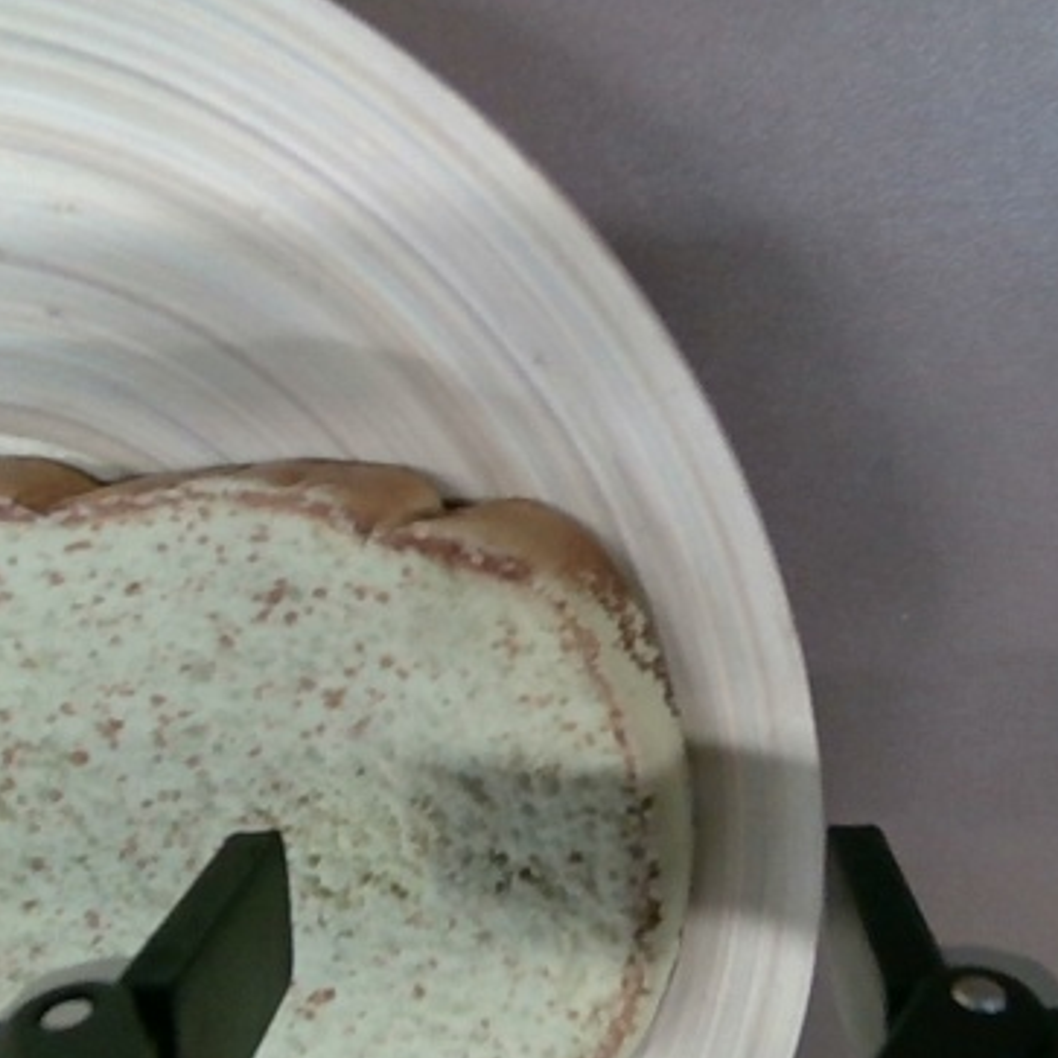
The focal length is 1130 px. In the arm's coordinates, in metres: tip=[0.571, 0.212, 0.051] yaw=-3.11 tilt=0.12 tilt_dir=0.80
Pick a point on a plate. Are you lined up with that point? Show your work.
Plate: pixel (56, 182)
Where the gripper would land: (561, 847)
Offset right in the image ≈ -0.079 m
Offset up in the image ≈ 0.100 m
Image right, in the arm's axes = (cos(yaw), sin(yaw)) = (cos(-3.11), sin(-3.11)) = (-1.000, -0.032)
Image up, in the arm's axes = (-sin(yaw), cos(yaw)) = (0.032, -1.000)
Move = offset right × image right + offset up × image up = -0.079 × (-1.000, -0.032) + 0.100 × (0.032, -1.000) = (0.082, -0.097) m
New position = tip + move = (0.571, 0.212) + (0.082, -0.097) = (0.653, 0.115) m
Distance to move = √(0.082² + (-0.097)²) = 0.127 m
Lined up (within 0.02 m)? 0.127 ≥ 0.02, so no
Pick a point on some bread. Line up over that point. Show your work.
Bread: pixel (129, 671)
Where the gripper would land: (561, 847)
Offset right in the image ≈ -0.069 m
Offset up in the image ≈ 0.024 m
Image right, in the arm's axes = (cos(yaw), sin(yaw)) = (cos(-3.11), sin(-3.11)) = (-1.000, -0.032)
Image up, in the arm's axes = (-sin(yaw), cos(yaw)) = (0.032, -1.000)
Move = offset right × image right + offset up × image up = -0.069 × (-1.000, -0.032) + 0.024 × (0.032, -1.000) = (0.070, -0.022) m
New position = tip + move = (0.571, 0.212) + (0.070, -0.022) = (0.641, 0.190) m
Distance to move = √(0.070² + (-0.022)²) = 0.073 m
Already lined up (within 0.02 m)? 0.073 ≥ 0.02, so no
